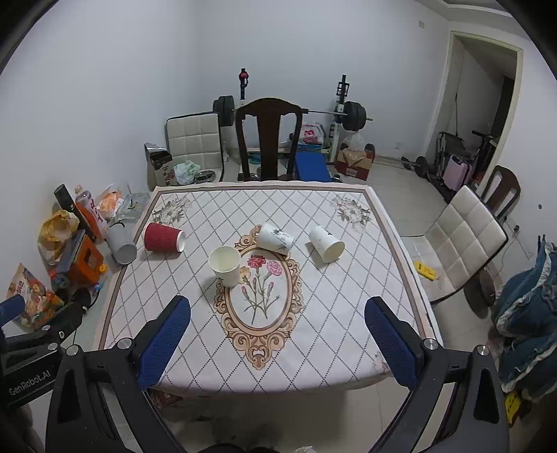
Taking depth into account, pixel <242, 101> and pixel <182, 320> are 86.8 in apart.
The estimated depth of pixel <296, 262> from the camera is 22.8 in.
Between pixel <182, 320> and pixel <180, 143>, the one closer to the camera is pixel <182, 320>.
Pixel <149, 284> sits 20.0 in from the camera.
The depth of pixel <153, 139> is 44.4 in.
Between pixel <180, 143> and pixel <153, 139>, the distance is 9.8 in.
